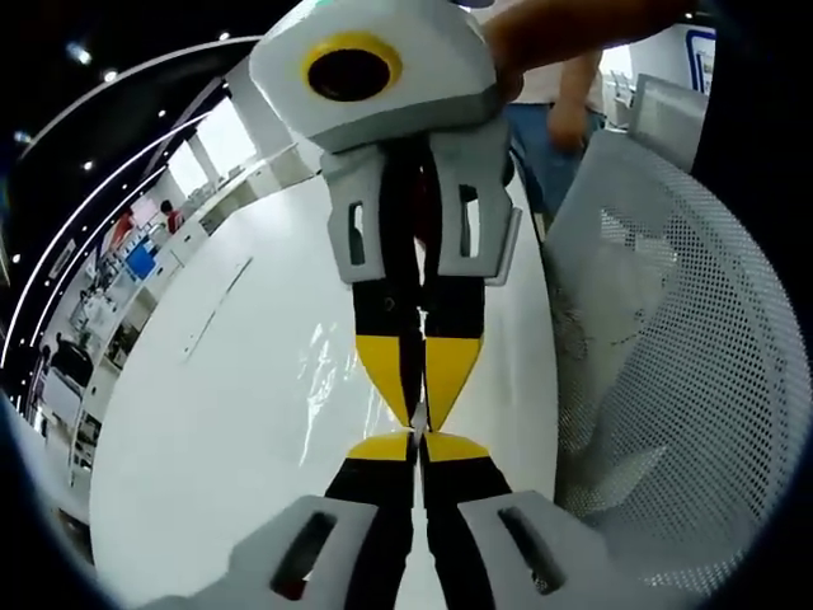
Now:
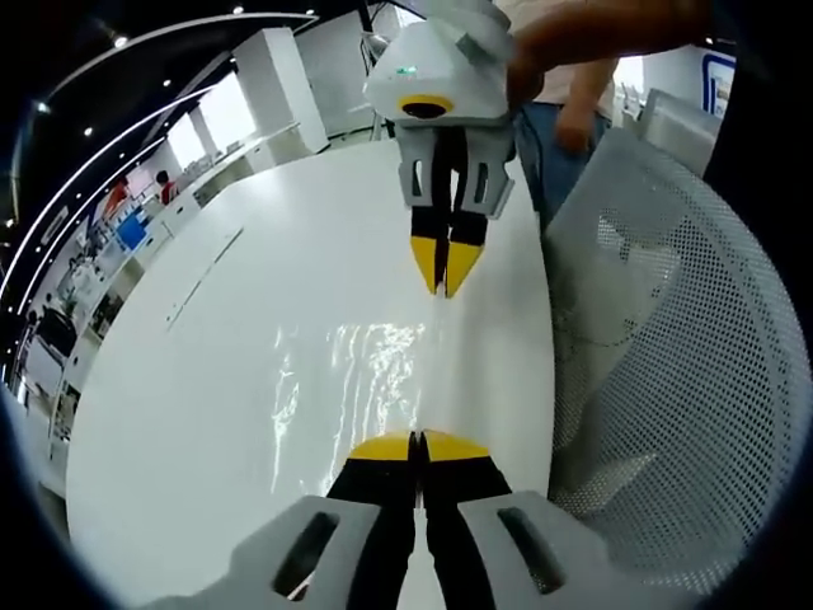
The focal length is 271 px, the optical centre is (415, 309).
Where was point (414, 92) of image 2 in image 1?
moved
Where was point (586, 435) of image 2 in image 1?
[596, 435]
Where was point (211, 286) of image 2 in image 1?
[226, 314]
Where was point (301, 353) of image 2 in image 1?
[319, 375]
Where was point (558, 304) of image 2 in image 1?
[563, 308]
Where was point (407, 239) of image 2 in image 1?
hidden
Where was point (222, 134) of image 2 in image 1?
[222, 159]
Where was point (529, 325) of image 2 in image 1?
[535, 332]
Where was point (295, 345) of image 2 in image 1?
[313, 367]
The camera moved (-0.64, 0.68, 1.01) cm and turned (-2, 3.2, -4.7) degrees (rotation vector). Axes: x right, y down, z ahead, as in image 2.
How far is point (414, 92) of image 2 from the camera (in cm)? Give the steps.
Same point in image 1: it moved, so can't triangulate
Depth ~ 10.0 cm
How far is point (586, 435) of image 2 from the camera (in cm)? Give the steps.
Same point in image 1: (596, 435)
Lens distortion: too large to triangulate
Depth ~ 15.2 cm
